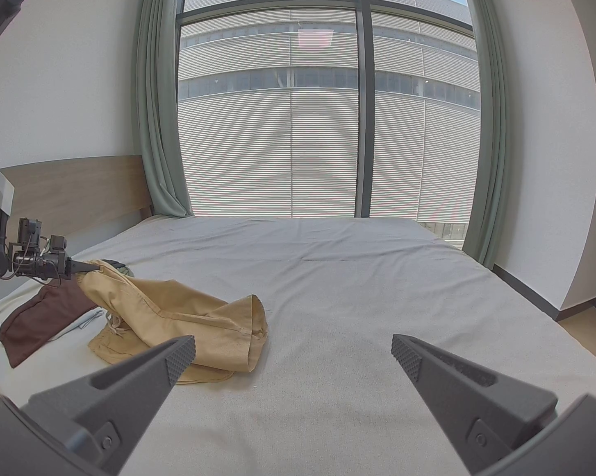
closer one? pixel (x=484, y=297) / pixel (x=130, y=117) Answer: pixel (x=484, y=297)
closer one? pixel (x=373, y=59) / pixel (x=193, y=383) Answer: pixel (x=193, y=383)
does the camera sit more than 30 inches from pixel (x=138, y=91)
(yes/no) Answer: yes
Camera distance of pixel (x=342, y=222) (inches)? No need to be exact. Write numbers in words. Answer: fifty-two inches
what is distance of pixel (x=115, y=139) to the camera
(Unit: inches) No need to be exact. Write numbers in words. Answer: forty-two inches
